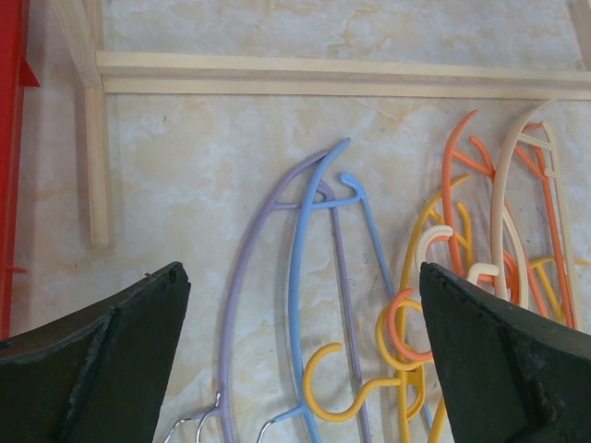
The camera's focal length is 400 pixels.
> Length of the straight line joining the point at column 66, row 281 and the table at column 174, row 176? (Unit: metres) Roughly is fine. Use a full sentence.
The point at column 66, row 281 and the table at column 174, row 176 sit about 0.11 m from each other.
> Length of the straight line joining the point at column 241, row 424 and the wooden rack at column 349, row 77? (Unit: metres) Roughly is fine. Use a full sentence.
The point at column 241, row 424 and the wooden rack at column 349, row 77 sit about 0.30 m from each other.
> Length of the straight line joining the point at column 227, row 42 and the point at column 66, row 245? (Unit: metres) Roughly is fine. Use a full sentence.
The point at column 227, row 42 and the point at column 66, row 245 sit about 0.23 m from each other.
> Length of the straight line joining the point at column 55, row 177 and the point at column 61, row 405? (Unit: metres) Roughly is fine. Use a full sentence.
The point at column 55, row 177 and the point at column 61, row 405 sit about 0.29 m from each other.
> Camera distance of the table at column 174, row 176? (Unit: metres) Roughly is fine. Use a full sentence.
The distance between the lens and the table at column 174, row 176 is 0.34 m.
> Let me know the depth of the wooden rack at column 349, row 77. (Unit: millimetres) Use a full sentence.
The estimated depth of the wooden rack at column 349, row 77 from the camera is 358 mm.
